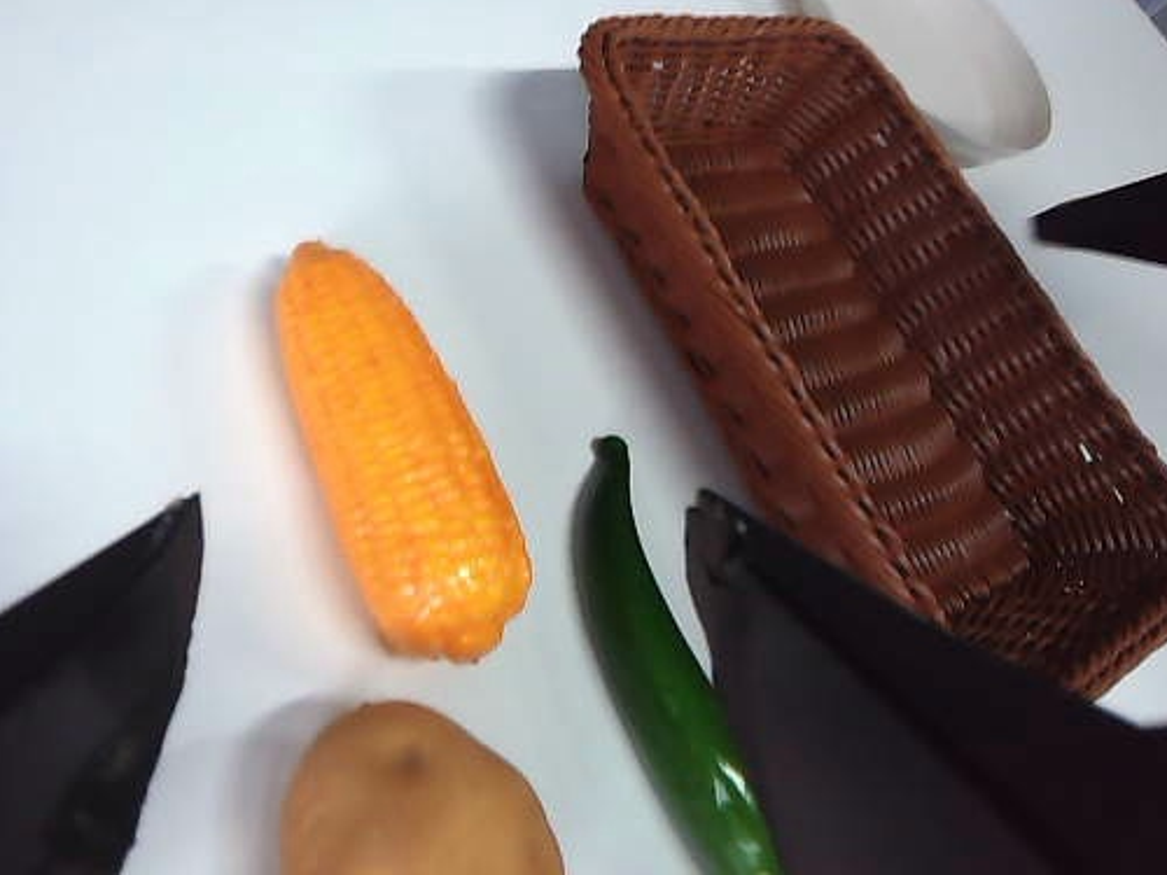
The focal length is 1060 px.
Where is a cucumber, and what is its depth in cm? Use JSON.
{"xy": [664, 668], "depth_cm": 31.2}
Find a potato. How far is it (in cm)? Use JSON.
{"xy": [418, 792], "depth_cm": 22.8}
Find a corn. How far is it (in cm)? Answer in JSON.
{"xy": [395, 446], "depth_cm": 27.9}
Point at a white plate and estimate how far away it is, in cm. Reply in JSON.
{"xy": [920, 22], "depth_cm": 69.7}
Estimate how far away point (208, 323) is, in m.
0.34
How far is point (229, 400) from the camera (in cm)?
33.4
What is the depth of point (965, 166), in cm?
60.8
